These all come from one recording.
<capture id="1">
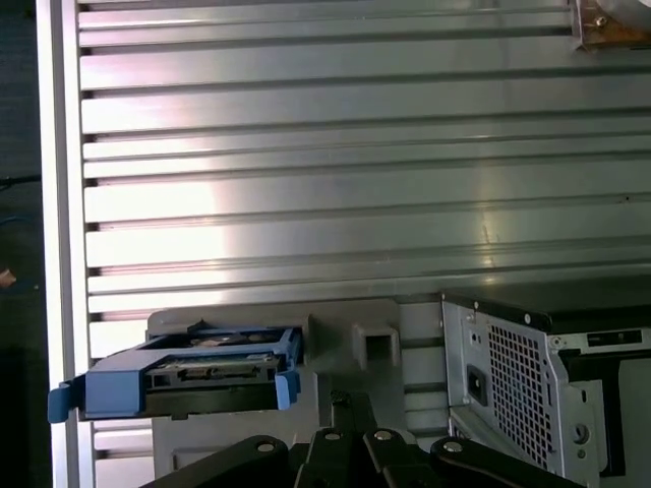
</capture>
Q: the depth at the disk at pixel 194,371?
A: 20.1cm
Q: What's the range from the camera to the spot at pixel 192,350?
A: 24.3cm
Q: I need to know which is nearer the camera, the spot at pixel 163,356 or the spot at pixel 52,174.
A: the spot at pixel 163,356
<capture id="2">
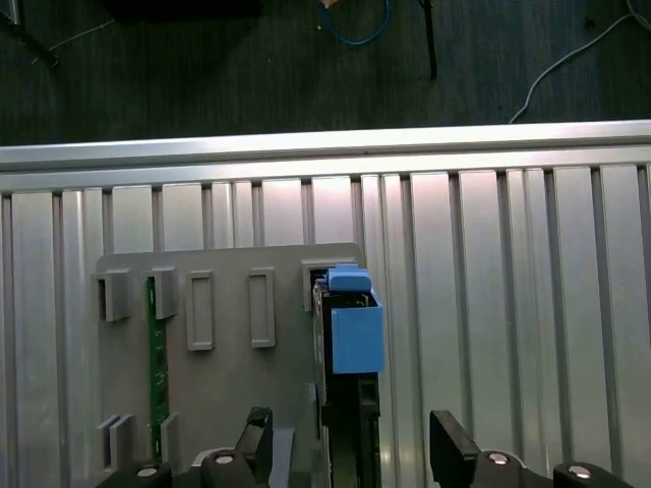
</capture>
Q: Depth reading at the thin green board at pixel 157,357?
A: 28.7cm
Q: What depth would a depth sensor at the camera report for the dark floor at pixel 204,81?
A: 113.2cm
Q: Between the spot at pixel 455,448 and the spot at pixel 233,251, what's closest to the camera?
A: the spot at pixel 455,448
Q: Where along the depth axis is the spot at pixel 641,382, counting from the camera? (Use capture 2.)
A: 32.3cm
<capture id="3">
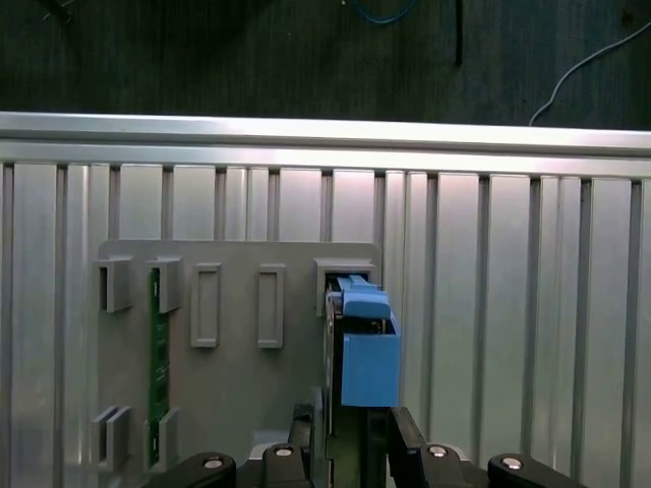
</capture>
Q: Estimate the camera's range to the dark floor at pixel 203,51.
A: 110.7cm
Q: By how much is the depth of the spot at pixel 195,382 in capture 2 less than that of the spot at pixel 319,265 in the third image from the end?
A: 5.1cm
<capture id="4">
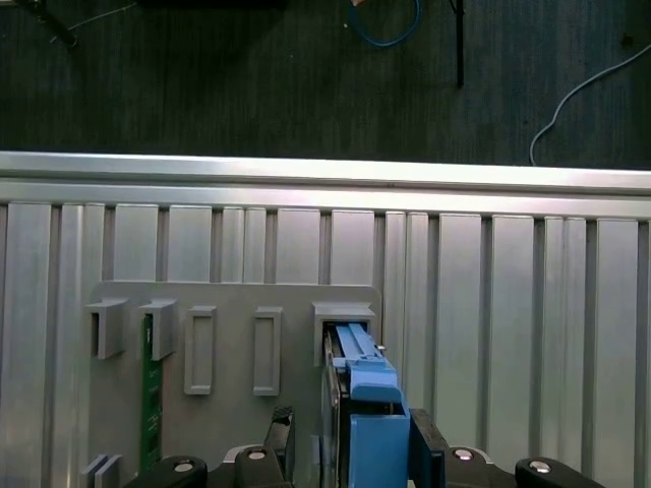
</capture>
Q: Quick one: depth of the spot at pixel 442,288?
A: 29.7cm
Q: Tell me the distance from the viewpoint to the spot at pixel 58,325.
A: 28.9cm
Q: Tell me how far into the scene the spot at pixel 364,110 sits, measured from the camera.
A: 112.9cm
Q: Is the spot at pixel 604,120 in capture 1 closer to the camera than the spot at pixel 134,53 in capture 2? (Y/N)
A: Y
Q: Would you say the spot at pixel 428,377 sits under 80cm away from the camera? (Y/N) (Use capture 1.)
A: Y
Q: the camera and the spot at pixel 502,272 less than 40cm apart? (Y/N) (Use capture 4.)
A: Y
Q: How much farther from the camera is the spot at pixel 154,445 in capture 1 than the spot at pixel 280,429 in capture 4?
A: 21.3cm
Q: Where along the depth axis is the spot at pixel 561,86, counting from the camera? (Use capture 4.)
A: 115.4cm
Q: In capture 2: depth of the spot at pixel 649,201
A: 33.0cm
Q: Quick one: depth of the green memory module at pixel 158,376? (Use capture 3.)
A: 27.6cm
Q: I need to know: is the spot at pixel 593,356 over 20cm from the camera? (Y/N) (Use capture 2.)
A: Y
